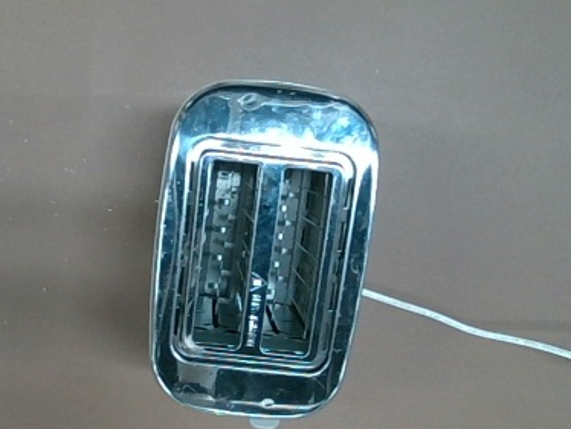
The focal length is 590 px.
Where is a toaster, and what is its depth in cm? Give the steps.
Position in the image: (269, 264)
Edge pixels: (237, 416), (284, 83)
Apparent size = sqrt((284 - 237)^2 + (416 - 83)^2) = 336 px
True size: about 24.7 cm
Depth = focal length * true size / apparent size = 590 * 24.7 / 336 = 43.4 cm
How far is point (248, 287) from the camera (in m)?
0.432
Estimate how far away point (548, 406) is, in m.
0.632
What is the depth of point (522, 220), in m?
0.598
